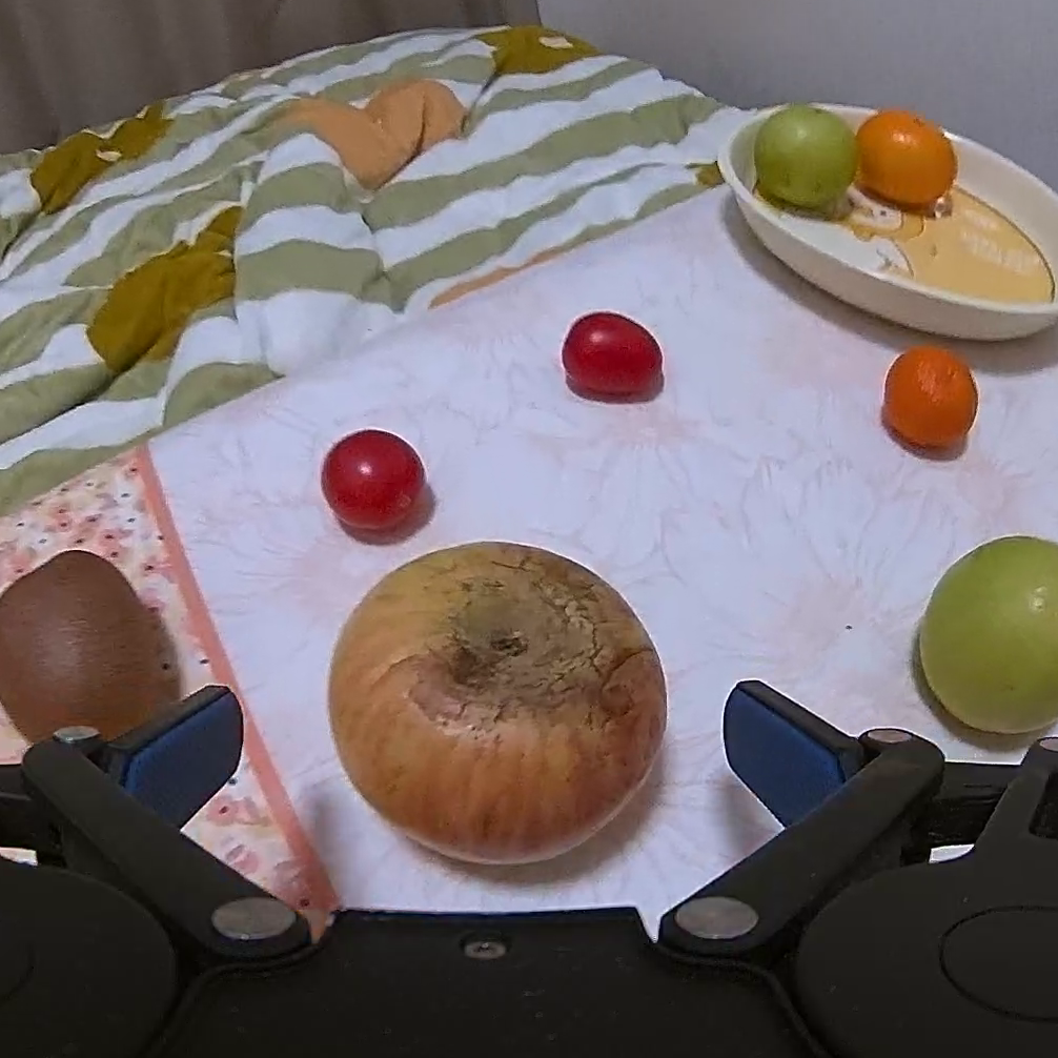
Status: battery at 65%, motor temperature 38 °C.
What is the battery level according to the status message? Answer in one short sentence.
The battery is at 65%.
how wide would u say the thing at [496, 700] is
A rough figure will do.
Somewhere near 7 centimetres.
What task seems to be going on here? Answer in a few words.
Picking up fruit and vegetables
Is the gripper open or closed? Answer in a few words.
The gripper is open.
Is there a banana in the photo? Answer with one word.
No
